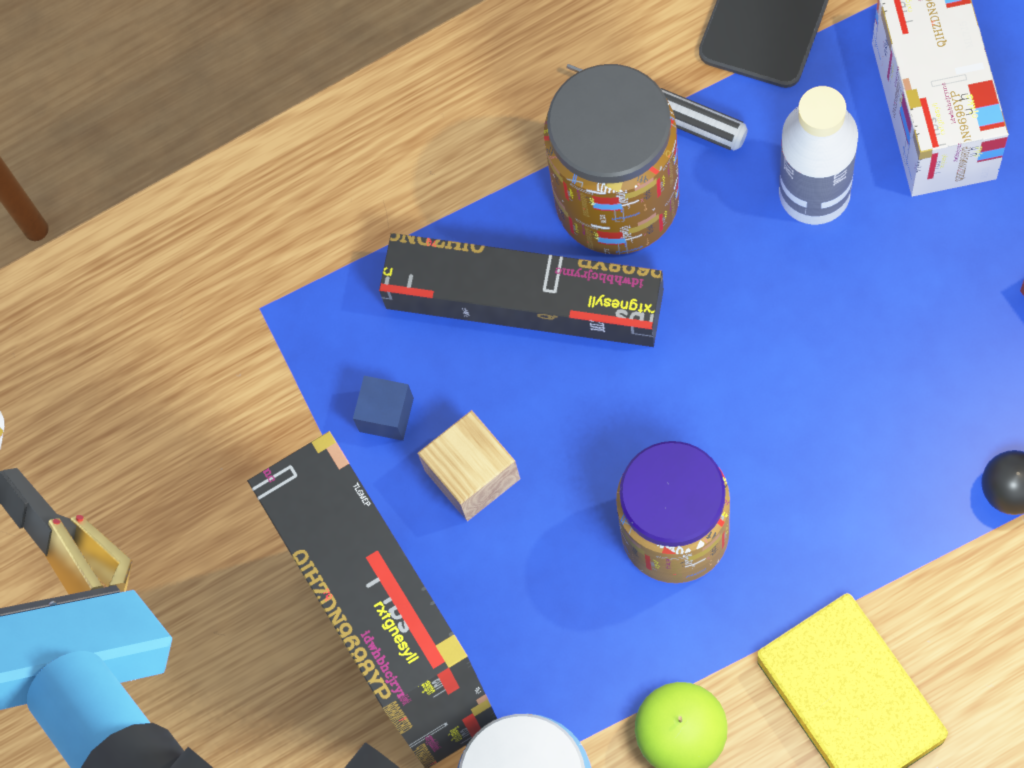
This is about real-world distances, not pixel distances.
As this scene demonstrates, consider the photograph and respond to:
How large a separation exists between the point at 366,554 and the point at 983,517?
447 millimetres

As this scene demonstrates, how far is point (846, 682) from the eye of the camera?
1.586m

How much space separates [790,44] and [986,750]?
515 millimetres

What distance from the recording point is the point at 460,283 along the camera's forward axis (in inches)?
66.23

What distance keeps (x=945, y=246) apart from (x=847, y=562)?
0.236 metres

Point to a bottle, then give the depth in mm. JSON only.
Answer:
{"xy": [817, 157], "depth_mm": 1616}

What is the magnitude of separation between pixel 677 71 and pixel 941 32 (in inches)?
7.73

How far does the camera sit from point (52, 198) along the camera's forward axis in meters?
2.748

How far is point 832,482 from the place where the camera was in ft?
5.441

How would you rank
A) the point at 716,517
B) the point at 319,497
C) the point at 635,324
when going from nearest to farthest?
the point at 319,497, the point at 716,517, the point at 635,324

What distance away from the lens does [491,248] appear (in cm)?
168.8

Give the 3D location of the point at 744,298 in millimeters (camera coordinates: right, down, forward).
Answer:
(161, -59, 1704)

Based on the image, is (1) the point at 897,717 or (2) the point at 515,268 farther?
(2) the point at 515,268

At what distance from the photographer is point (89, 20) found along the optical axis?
281.4 cm

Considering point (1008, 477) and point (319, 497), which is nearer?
point (319, 497)

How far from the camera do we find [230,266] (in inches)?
68.62

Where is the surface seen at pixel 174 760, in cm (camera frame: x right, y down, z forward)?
(-17.0, 19.0, 124.2)

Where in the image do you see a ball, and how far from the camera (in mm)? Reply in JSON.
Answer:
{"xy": [1005, 482], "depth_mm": 1607}

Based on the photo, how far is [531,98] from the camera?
5.789 feet
